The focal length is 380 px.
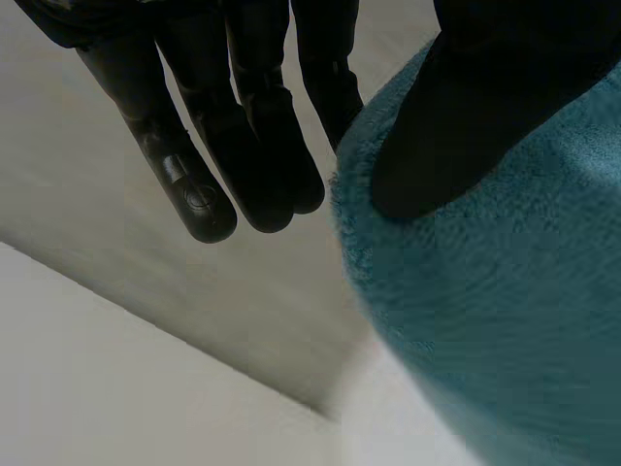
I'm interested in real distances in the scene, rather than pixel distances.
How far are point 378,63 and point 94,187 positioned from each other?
457 mm

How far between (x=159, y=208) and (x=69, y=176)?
12.8 cm

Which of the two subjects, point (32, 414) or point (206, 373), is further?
point (206, 373)

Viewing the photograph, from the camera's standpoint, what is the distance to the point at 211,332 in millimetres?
615

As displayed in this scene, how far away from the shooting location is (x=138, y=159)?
1.787 feet

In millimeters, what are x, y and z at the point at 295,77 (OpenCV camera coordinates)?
(-23, -234, 558)

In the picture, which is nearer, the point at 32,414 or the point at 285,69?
the point at 32,414

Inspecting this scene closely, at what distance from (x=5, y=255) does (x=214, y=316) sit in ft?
0.985

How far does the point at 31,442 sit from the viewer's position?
1.115 feet

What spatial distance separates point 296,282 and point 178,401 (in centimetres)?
24.6

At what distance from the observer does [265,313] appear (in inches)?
24.54

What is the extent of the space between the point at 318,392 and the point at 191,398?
19.2 cm

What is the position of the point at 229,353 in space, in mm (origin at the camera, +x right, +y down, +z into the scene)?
(-135, 194, 627)

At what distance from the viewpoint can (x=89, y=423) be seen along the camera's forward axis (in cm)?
37.9

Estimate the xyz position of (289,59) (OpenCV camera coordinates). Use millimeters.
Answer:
(-32, -257, 551)

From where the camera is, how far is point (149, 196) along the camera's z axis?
55.7 cm

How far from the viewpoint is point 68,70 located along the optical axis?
0.509 m

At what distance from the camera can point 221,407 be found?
1.625ft

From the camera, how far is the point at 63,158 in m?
0.528

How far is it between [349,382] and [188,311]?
0.272 meters
